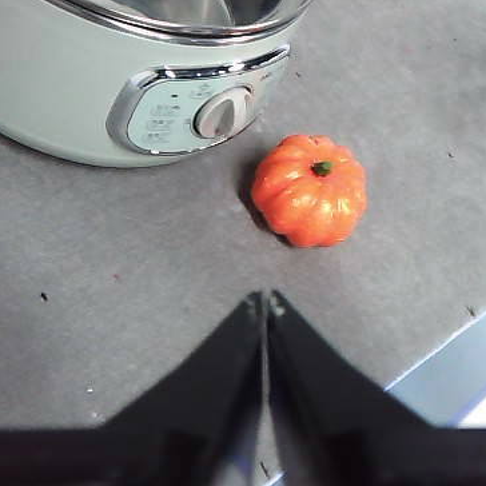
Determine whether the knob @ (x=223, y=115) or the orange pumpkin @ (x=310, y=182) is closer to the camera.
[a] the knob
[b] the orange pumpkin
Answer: a
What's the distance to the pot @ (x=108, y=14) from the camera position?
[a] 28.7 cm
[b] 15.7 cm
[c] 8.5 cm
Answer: a
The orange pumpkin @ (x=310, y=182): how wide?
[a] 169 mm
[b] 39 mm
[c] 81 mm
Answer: c
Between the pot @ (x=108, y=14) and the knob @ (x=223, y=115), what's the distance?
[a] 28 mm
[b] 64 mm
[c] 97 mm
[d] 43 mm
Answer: c
